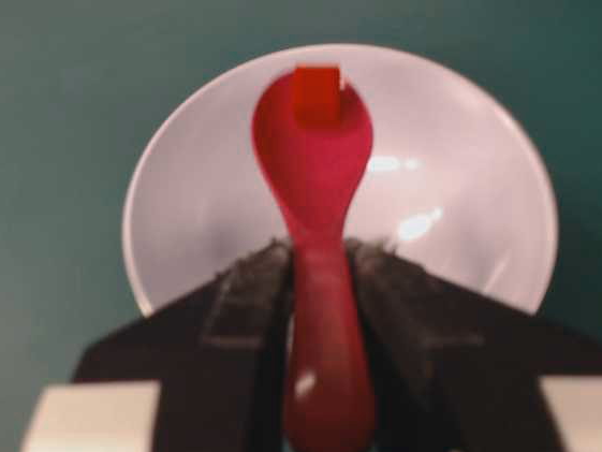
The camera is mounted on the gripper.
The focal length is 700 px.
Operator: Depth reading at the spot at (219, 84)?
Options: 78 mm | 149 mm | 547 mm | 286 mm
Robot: 286 mm
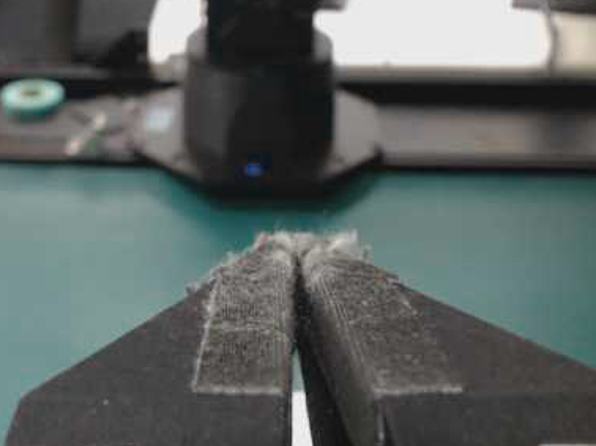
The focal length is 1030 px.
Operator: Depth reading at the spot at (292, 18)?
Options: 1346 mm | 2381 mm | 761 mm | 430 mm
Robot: 761 mm
